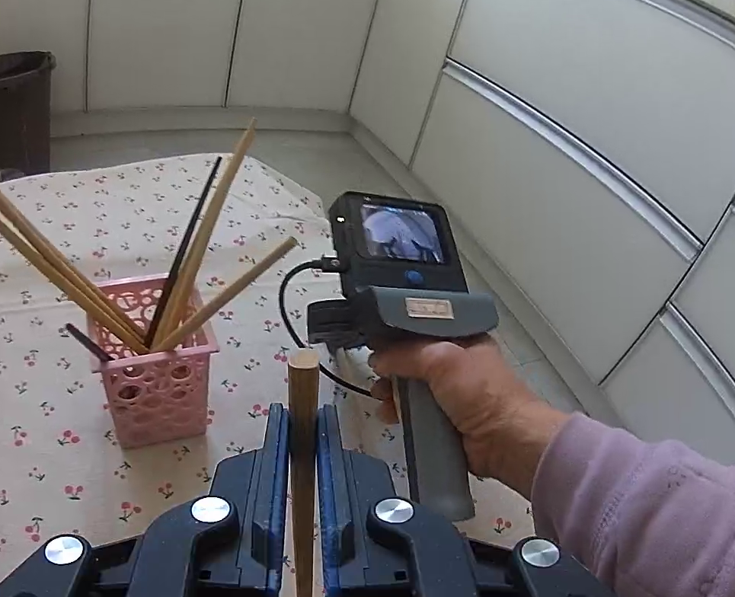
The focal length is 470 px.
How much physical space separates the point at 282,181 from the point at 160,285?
40.5 centimetres

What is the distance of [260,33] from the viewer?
113.4 centimetres

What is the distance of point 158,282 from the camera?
0.979ft

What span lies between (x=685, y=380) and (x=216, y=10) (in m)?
1.330

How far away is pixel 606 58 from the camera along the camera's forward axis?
664mm

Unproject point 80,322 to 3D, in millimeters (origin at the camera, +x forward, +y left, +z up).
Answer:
(364, 255, -21)

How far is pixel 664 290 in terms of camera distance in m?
0.651

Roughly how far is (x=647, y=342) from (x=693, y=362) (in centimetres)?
9.6

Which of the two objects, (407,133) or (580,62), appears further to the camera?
(407,133)

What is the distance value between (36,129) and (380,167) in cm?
97.2

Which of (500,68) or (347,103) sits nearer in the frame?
(500,68)

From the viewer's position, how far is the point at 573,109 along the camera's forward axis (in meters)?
0.753

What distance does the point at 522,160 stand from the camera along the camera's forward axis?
0.884 metres

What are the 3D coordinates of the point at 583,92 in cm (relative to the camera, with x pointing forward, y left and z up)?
(72.6, -39.9, 36.6)

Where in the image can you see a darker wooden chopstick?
[304, 477]

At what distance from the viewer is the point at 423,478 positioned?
23.7 centimetres

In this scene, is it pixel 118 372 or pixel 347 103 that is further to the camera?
pixel 347 103

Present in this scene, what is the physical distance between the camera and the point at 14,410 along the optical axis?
0.918ft
